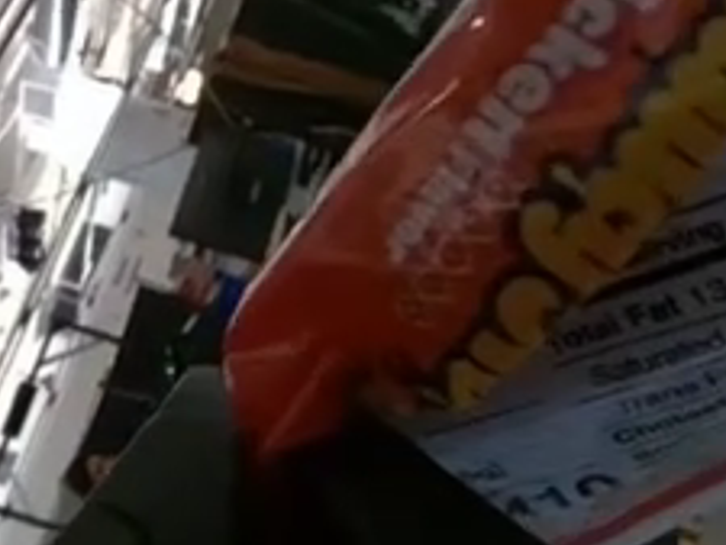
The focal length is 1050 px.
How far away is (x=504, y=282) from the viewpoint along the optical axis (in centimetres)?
9.1

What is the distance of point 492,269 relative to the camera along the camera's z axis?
0.297 ft

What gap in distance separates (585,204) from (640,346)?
17mm

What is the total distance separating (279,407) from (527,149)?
0.030 meters

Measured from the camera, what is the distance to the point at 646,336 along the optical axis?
0.099 metres

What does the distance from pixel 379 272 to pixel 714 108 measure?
29 millimetres

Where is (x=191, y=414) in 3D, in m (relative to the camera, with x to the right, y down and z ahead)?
(-0.015, 0.012, 0.091)

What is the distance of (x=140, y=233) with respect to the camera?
14.951ft

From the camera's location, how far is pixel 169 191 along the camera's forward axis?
4.643m

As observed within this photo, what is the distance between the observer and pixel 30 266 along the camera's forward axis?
4.495m

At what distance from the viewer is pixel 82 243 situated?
4.533 m

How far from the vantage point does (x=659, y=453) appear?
0.359ft

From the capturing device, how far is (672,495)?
11.4cm

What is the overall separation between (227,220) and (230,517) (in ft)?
13.985

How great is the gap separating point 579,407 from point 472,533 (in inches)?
1.26

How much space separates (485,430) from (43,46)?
15.955ft

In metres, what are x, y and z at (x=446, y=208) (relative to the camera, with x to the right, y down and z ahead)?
(0.006, -0.005, 0.088)

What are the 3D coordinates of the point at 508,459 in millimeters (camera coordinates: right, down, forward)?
(13, 18, 103)
